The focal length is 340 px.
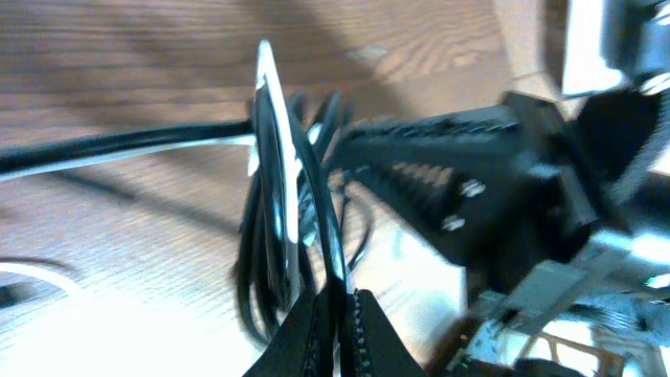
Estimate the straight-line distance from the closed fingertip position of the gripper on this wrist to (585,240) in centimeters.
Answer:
7.9

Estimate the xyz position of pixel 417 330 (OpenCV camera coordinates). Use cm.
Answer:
(10.7, 19.0, 45.6)

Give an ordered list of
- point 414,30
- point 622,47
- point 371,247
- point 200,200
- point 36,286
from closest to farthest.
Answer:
point 622,47
point 36,286
point 200,200
point 371,247
point 414,30

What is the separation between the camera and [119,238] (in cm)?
24.5

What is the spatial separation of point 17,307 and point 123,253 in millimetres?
61

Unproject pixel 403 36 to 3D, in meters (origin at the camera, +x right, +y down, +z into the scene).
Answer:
(0.101, -0.234, 0.518)

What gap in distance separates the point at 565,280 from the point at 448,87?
1.759 ft

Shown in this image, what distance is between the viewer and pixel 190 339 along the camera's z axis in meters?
0.27

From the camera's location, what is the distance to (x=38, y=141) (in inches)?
8.70

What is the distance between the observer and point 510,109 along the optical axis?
0.15 m

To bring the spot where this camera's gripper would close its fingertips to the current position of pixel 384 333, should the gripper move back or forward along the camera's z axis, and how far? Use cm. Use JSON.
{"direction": "back", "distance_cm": 2.7}

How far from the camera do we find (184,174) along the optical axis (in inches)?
11.05

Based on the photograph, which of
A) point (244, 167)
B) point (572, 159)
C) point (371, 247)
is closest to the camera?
point (572, 159)

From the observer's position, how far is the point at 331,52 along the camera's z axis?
41.0cm

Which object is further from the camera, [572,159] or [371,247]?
[371,247]

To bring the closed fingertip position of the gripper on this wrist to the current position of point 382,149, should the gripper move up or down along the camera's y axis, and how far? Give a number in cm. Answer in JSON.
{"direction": "up", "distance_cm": 5.0}

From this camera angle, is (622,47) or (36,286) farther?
(36,286)

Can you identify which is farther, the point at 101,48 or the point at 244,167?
the point at 244,167

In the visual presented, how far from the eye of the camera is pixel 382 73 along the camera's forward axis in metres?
0.47

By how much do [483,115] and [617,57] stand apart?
0.05 m

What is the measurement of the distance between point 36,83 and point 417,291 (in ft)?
1.46

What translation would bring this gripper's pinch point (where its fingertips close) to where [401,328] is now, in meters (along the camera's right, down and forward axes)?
(0.083, 0.145, 0.340)

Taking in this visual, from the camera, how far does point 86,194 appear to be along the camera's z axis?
235 millimetres

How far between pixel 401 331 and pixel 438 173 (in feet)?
1.18

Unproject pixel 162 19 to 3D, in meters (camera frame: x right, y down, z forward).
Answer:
(-0.147, -0.143, 0.283)

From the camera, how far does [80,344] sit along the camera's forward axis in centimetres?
22.3

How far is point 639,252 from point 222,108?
301 millimetres
